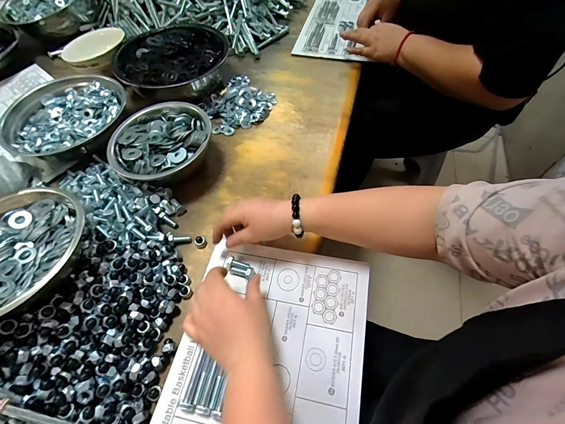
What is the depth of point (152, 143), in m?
0.476
